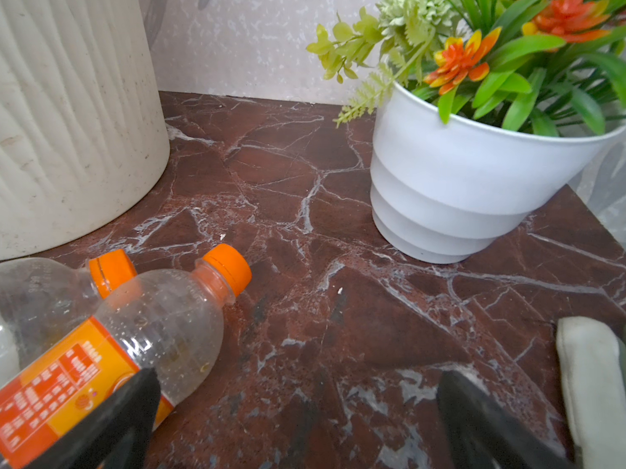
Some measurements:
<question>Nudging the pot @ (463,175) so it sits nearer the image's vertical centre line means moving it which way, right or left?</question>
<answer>left</answer>
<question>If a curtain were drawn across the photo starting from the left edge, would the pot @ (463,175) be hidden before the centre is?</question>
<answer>no</answer>
